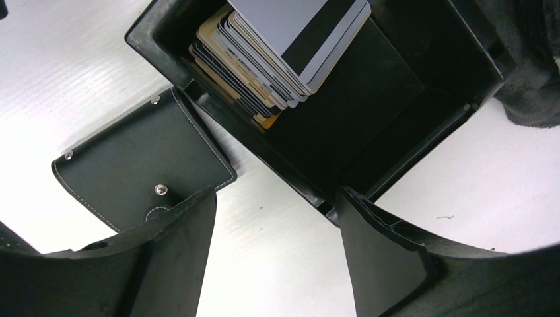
1. In the photo, is the black shallow tray at column 424, row 65 further right or further left than the card holder at column 152, row 158?
right
2. So if the arm pushes the gripper 30 mm forward, do the fingertips end up past the card holder at column 152, row 158 or not? Write 1 for yes and 0 for no.
0
3. With a forward move of 200 mm, do the fingertips end up beyond where they'd be level with the black shallow tray at column 424, row 65? Write 1 for yes and 0 for no.
1
4. The card holder at column 152, row 158 is the goal: which vertical direction on screen gets the black shallow tray at column 424, row 65 there?
down
